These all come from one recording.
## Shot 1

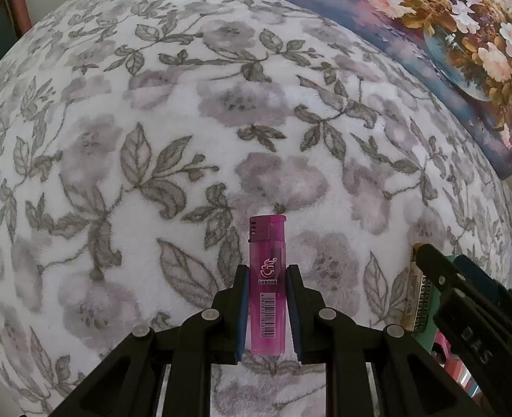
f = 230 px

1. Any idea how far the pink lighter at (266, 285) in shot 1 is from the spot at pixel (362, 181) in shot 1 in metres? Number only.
0.125
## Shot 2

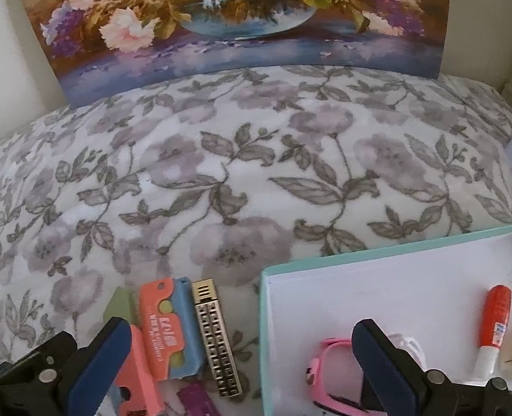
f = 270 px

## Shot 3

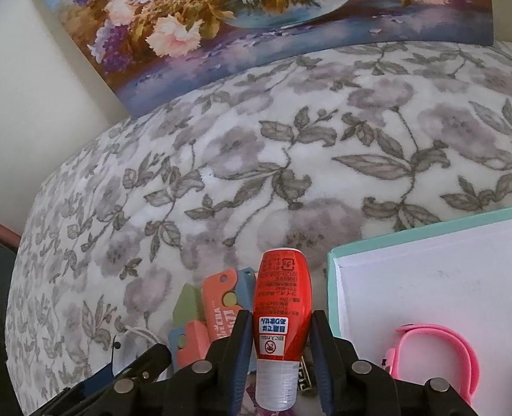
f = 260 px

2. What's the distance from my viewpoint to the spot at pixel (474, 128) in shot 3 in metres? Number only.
0.165
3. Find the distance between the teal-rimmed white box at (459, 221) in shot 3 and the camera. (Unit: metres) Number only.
0.117
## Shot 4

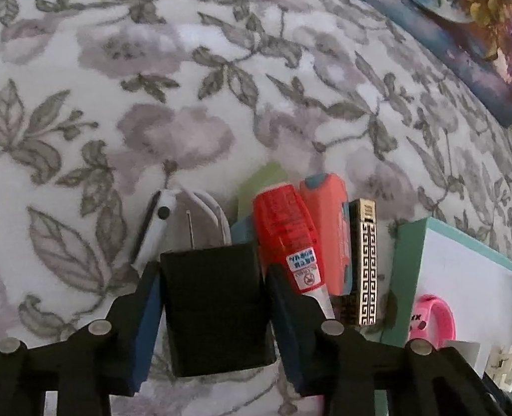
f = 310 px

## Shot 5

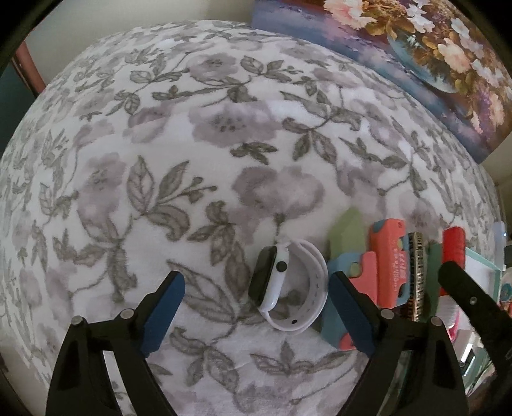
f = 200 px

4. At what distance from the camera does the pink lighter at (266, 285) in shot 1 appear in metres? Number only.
0.113
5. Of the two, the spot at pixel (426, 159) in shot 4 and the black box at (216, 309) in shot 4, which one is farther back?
spot at pixel (426, 159) in shot 4
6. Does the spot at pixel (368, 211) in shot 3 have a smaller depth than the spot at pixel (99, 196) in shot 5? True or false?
false
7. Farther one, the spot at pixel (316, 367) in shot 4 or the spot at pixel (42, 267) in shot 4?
spot at pixel (42, 267) in shot 4
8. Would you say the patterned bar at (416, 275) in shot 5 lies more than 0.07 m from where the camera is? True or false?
true
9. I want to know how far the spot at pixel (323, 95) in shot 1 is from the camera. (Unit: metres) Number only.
0.191
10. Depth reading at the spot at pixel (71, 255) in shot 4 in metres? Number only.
0.137
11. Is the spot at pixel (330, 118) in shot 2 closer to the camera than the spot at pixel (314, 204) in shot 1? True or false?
false
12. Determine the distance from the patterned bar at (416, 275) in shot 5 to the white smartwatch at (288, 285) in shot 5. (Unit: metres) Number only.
0.114
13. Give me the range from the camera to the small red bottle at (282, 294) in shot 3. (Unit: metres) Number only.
0.111
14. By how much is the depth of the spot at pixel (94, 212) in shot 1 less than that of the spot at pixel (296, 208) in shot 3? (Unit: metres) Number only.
0.066
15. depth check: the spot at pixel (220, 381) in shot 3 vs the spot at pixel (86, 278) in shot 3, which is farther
spot at pixel (86, 278) in shot 3
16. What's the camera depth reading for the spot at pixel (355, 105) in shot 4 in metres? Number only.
0.238
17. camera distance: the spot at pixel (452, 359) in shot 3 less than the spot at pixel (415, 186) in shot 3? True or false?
true
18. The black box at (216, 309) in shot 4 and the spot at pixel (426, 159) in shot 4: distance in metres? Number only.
0.247
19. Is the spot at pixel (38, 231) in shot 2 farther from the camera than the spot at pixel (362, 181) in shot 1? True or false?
true
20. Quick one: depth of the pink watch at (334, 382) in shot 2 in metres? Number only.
0.142
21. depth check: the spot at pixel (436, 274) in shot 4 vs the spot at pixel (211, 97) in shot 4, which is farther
spot at pixel (436, 274) in shot 4
